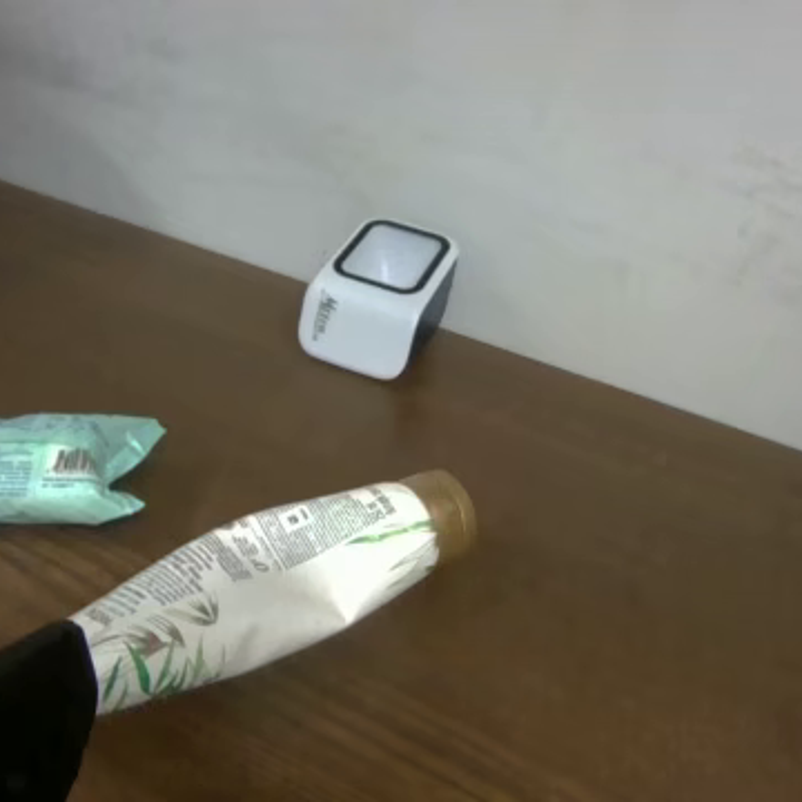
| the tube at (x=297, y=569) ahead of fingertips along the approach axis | 17.4 cm. |
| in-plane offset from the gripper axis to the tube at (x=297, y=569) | Left: 6.3 cm / down: 12.0 cm. |
